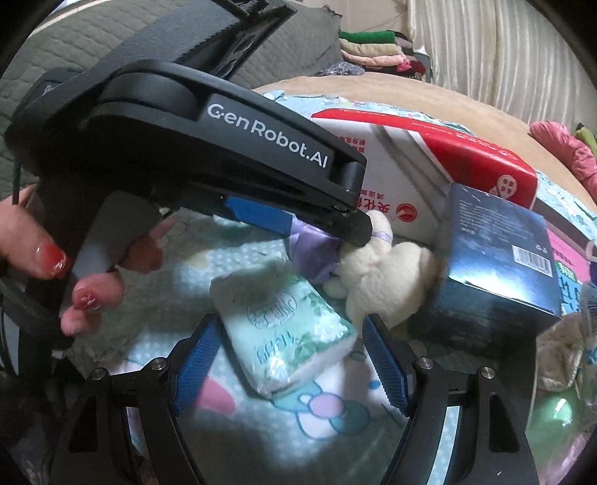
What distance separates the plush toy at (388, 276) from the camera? I'd estimate 9.6 centimeters.
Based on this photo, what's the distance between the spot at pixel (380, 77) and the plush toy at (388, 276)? It comes to 135.7 centimeters.
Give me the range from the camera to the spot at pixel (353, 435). I'd estimate 8.0 centimeters.
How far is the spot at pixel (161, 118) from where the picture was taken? Close to 3.3 centimeters.
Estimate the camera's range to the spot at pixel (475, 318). Somewhere near 7.3 centimeters.
